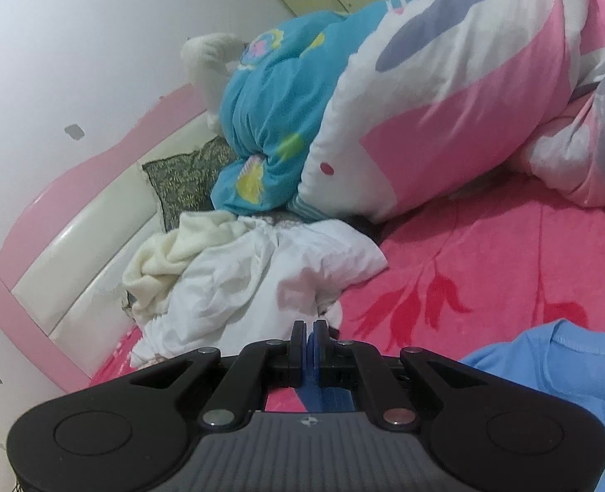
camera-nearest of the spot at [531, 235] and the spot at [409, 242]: the spot at [531, 235]
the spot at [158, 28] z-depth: 1085 millimetres
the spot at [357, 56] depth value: 285 millimetres
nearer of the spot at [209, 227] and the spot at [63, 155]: the spot at [209, 227]
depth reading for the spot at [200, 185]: 918 millimetres
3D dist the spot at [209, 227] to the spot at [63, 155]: 829 millimetres
